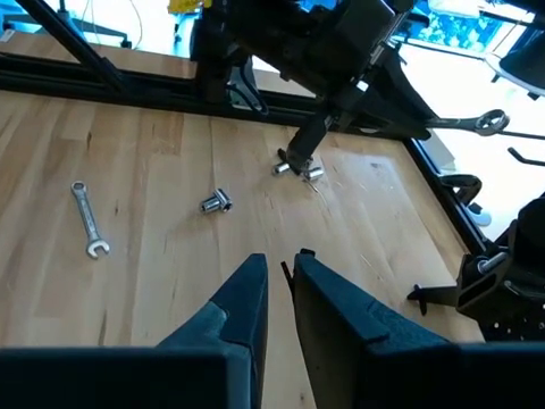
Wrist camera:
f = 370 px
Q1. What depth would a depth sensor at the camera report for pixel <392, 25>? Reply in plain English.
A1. The distance between the lens and pixel <392, 25> is 11.2 inches.

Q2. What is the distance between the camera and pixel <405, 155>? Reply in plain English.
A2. The camera sees pixel <405, 155> at a depth of 26.5 inches.

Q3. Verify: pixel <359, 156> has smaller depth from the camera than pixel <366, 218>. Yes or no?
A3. No.

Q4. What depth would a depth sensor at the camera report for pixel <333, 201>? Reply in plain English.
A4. Along the camera's viewing axis, pixel <333, 201> is 21.0 inches out.

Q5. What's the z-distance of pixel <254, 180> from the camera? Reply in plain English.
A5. Along the camera's viewing axis, pixel <254, 180> is 20.4 inches out.

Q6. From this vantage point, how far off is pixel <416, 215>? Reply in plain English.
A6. In this image, the depth of pixel <416, 215> is roughly 22.1 inches.

